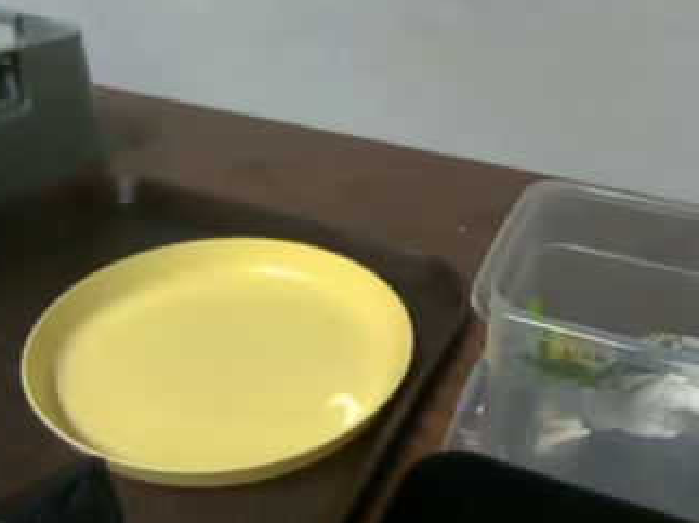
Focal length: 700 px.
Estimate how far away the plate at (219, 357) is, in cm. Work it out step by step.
Real span ≈ 18.2 cm
Edges: (24, 361), (410, 361)
Span in the image = 410 − 24 = 386 px
Distance = focal length × real span ÷ span in the image = 700 × 18.2 ÷ 386 = 33.0 cm
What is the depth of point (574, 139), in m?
0.595
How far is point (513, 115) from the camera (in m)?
0.601
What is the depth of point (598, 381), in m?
0.272
